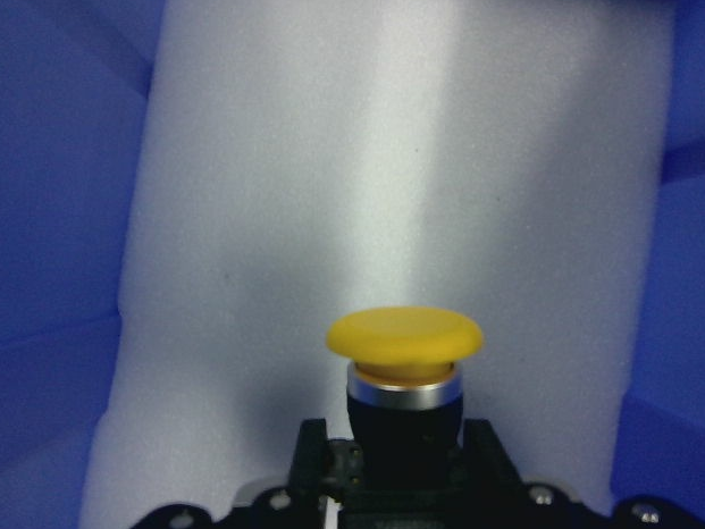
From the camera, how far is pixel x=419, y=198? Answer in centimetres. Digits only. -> 18.3
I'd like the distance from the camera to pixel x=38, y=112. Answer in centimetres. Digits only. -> 12.1
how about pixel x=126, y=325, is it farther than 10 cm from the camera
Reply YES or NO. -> YES
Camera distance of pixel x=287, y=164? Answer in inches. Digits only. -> 7.1
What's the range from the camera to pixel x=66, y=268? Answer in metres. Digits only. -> 0.144
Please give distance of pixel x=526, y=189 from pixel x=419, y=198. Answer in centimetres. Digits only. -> 3.7
